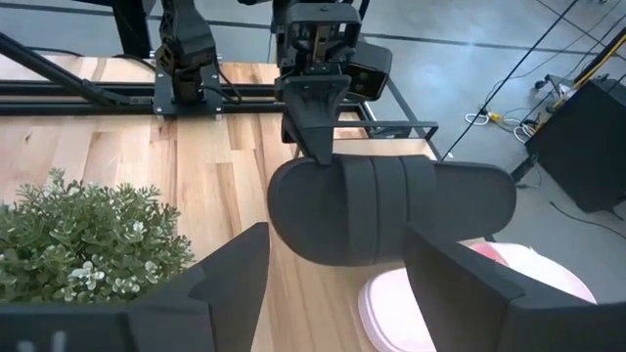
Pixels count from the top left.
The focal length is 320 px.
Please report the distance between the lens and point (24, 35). Around 198 centimetres
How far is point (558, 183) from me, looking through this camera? Around 213 centimetres
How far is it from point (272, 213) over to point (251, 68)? Around 58 centimetres
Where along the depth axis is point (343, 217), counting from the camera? Around 27 centimetres
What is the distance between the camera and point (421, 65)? Around 282 centimetres
